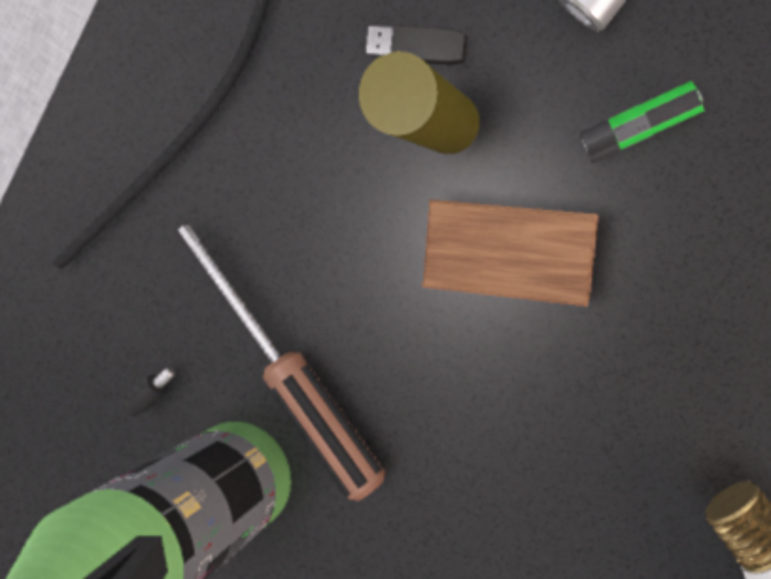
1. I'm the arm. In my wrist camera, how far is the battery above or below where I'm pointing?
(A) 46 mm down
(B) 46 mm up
(B) 46 mm up
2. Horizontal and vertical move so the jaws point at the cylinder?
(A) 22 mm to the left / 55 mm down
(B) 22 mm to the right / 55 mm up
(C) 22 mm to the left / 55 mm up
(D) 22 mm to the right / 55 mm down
(C) 22 mm to the left / 55 mm up
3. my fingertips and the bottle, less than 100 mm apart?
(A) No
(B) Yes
(A) No
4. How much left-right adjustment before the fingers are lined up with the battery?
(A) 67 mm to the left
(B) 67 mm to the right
(B) 67 mm to the right
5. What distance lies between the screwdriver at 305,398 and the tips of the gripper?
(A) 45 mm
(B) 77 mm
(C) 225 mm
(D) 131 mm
(C) 225 mm
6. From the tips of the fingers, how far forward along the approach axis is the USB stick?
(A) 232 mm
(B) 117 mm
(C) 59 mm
(A) 232 mm
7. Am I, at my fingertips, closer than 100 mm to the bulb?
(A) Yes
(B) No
(B) No
